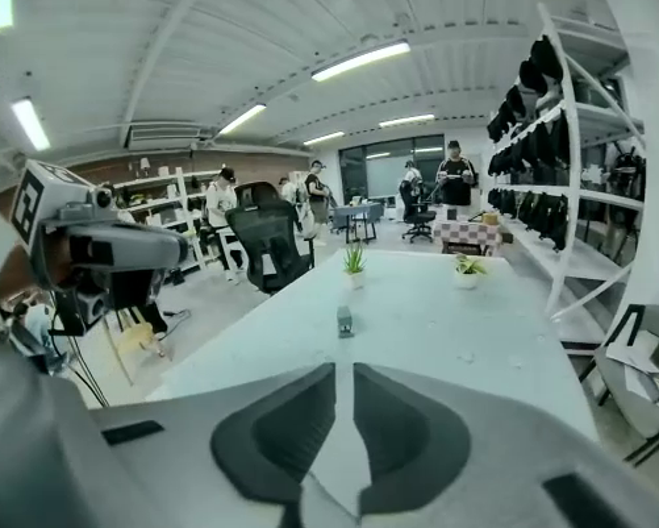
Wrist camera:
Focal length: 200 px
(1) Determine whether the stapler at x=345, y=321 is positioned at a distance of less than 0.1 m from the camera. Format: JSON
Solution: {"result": false}
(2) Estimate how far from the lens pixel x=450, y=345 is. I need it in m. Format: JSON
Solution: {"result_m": 0.28}
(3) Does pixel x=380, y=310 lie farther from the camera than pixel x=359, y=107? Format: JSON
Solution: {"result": false}
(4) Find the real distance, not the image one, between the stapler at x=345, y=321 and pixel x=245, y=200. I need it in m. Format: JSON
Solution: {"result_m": 1.24}
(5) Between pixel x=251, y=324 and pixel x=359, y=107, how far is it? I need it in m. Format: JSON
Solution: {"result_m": 4.94}
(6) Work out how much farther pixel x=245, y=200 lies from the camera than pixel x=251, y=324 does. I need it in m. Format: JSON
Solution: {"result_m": 0.86}
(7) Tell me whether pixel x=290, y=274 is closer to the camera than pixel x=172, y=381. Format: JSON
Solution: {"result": false}
